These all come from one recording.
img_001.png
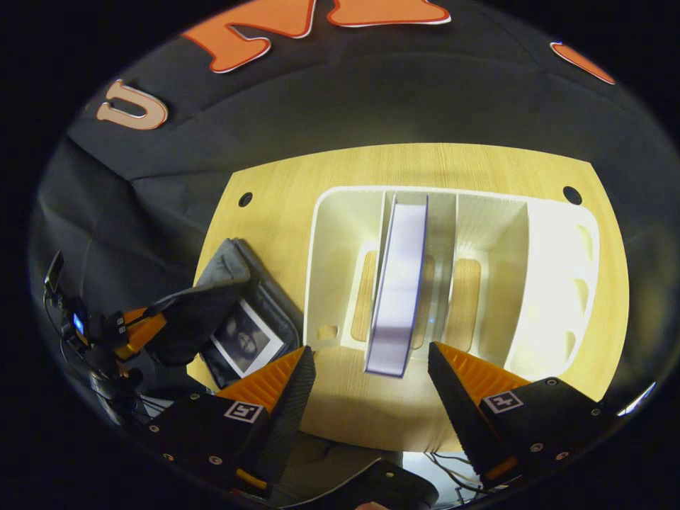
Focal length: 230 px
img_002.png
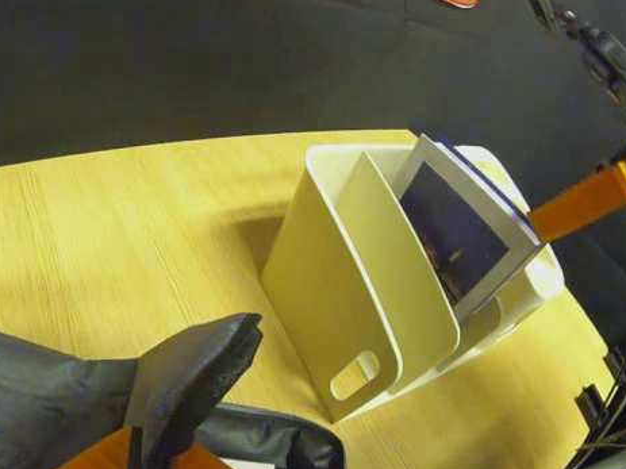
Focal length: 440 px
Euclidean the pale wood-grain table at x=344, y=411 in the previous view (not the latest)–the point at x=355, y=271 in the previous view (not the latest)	30 centimeters
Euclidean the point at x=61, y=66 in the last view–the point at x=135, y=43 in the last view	10 centimeters
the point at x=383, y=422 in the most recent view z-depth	44 centimeters
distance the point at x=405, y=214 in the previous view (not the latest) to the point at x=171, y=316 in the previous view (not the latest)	38 centimeters
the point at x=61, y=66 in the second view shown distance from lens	42 centimeters
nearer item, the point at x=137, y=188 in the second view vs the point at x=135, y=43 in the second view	the point at x=135, y=43 in the second view
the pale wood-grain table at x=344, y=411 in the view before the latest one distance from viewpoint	33 centimeters
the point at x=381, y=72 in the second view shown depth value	75 centimeters
